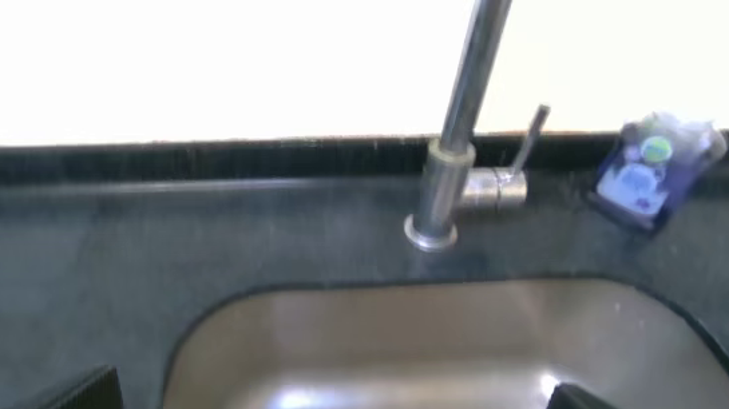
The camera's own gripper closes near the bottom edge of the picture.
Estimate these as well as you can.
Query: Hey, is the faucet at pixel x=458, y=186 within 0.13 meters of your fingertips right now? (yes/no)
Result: no
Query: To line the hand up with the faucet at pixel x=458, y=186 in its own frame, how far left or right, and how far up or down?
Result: right by 0.097 meters, down by 0.050 meters
